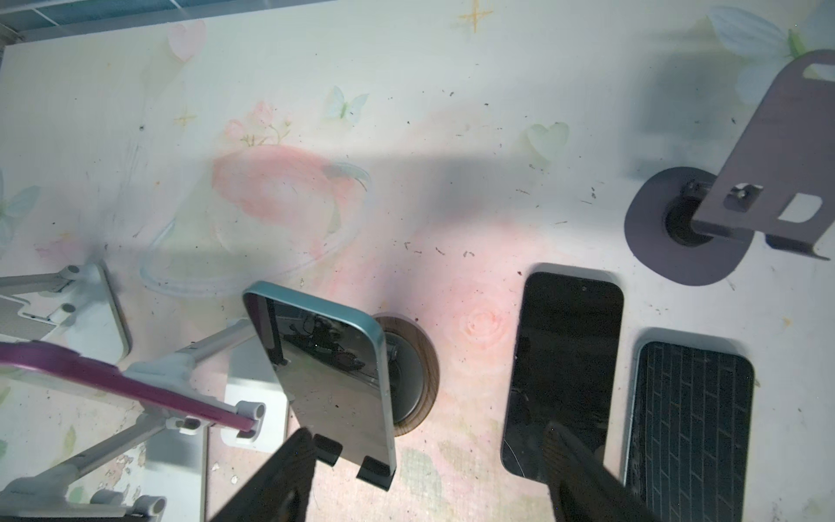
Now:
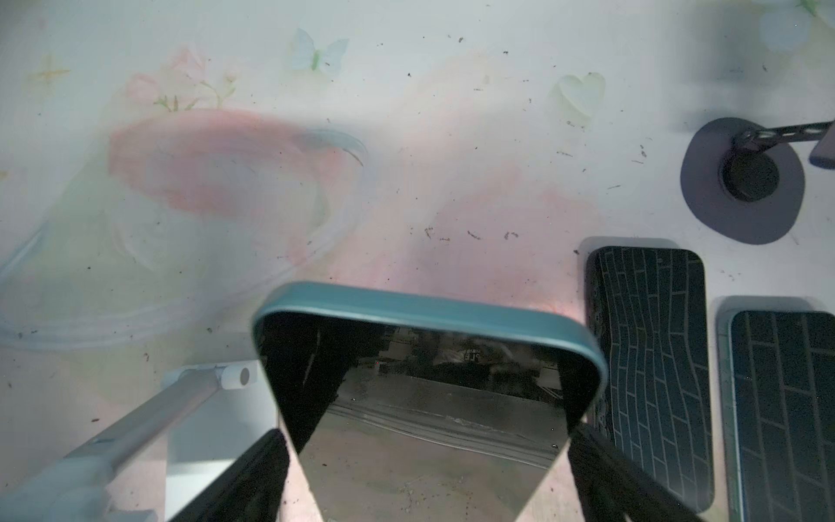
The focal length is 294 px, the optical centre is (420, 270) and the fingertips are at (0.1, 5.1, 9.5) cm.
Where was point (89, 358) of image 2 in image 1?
[193, 303]
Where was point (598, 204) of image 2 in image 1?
[545, 235]
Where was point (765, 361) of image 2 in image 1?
[660, 386]
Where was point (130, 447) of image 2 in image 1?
[204, 354]
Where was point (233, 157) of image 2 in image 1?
[284, 180]
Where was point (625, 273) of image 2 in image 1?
[550, 294]
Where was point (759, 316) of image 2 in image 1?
[667, 347]
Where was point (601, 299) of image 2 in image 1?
[528, 313]
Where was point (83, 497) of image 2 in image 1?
[180, 370]
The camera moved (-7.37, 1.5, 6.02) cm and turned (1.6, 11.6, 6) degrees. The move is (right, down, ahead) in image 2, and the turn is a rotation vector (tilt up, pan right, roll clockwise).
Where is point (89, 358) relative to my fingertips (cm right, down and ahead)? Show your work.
Match in image 1: (193, 303)
Lens distortion: small
With the camera's turn undone = (193, 303) rotated by (-1.6, -11.6, -6) degrees = (84, 352)
Parallax in y = 352 - 358 = -6 px, too small to triangulate
Depth by eye: about 19.2 cm
Right of the camera: about -21.7 cm
Down from the camera: about 5.4 cm
Offset = (right, down, depth) - fingertips = (-21.7, 5.4, 19.2) - (0.1, 5.1, 9.5) = (-21.8, 0.3, 9.7) cm
Is that point where the fingertips would close? no
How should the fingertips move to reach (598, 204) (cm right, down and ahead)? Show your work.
Match in image 1: (545, 235)
Lens distortion: small
With the camera's turn undone = (545, 235) rotated by (-1.6, -11.6, -6) degrees = (476, 236)
Parallax in x = 476 - 598 = -122 px
Pixels from centre = 476 - 420 = 56 px
Depth = (focal length * move right - pixels from centre * move ahead) / parallax = (294 * (-7.37) - 56 * 6.02) / (-122) = (-2166.78 - 337.12) / (-122) = -2503.9 / (-122) = 20.5 cm
Right of the camera: about 12.3 cm
Down from the camera: about -4.3 cm
Offset = (right, down, depth) - fingertips = (12.3, -4.3, 20.5) - (0.1, 5.1, 9.5) = (12.2, -9.4, 11.0) cm
Is that point where the fingertips would close? no
